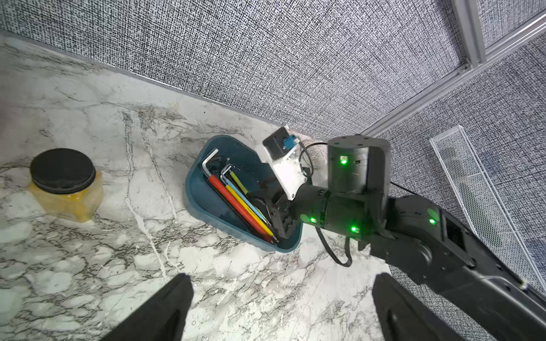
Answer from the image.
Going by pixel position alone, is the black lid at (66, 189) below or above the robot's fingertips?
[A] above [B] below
A

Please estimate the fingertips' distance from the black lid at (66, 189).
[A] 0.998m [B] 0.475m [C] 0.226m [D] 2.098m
C

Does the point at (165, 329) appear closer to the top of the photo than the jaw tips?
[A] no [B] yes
A

